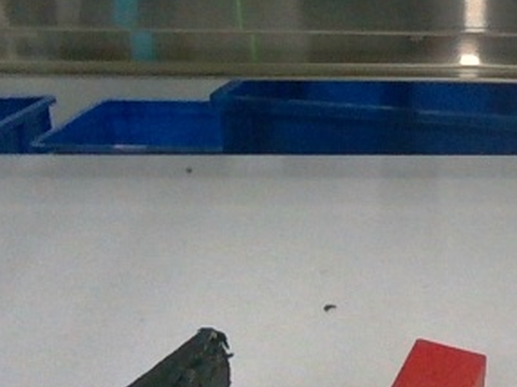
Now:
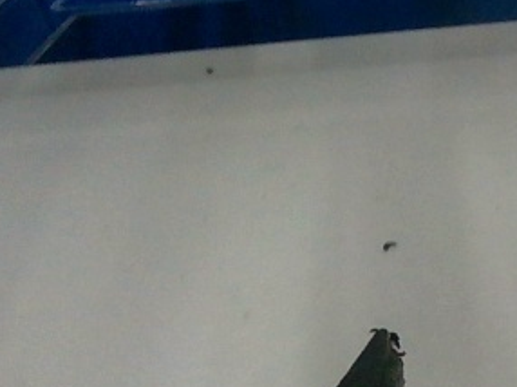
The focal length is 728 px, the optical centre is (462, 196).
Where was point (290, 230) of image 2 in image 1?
[244, 291]
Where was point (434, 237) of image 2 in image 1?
[370, 304]
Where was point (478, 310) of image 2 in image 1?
[401, 359]
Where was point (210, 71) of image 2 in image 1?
[190, 170]
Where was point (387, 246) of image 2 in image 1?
[328, 308]
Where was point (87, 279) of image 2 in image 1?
[55, 317]
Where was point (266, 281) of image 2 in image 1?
[218, 327]
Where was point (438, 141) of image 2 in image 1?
[381, 235]
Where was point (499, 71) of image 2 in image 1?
[439, 188]
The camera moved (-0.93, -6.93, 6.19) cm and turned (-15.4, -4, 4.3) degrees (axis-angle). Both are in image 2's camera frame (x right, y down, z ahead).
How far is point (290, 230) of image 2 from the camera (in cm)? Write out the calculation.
In image 1: (244, 291)
Lens distortion: small
With the camera's turn undone = (244, 291) rotated by (15.4, 4, -4.3) degrees = (299, 108)
Parallax in y = 108 - 230 = -122 px
Pixels from centre = 108 - 196 = -88 px
Depth = (focal length * move down - pixels from centre * move ahead) / parallax = (728 * (-6.93) - (-88) * 6.19) / (-122) = (-5045.04 - (-544.72)) / (-122) = -4500.32 / (-122) = 36.9 cm
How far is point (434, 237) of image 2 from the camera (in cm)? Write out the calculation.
In image 1: (370, 304)
Lens distortion: small
With the camera's turn undone = (370, 304) rotated by (15.4, 4, -4.3) degrees = (423, 112)
Parallax in y = 112 - 237 = -125 px
Pixels from centre = 112 - 196 = -84 px
Depth = (focal length * move down - pixels from centre * move ahead) / parallax = (728 * (-6.93) - (-84) * 6.19) / (-125) = (-5045.04 - (-519.96)) / (-125) = -4525.08 / (-125) = 36.2 cm
